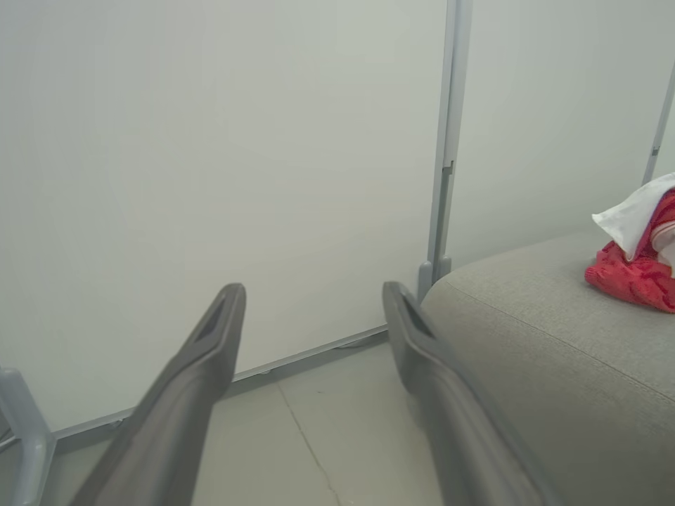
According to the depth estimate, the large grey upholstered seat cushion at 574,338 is forty-three centimetres from the camera.
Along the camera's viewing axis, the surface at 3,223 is forty-six centimetres out.
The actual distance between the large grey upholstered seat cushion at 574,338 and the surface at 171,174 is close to sixty-three centimetres.
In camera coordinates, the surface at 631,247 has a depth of forty-six centimetres.
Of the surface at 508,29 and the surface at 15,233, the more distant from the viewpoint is the surface at 508,29.
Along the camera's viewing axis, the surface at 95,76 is forty-six centimetres out.
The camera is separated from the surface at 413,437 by sixty-nine centimetres.
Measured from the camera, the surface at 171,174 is fifty-five centimetres away.
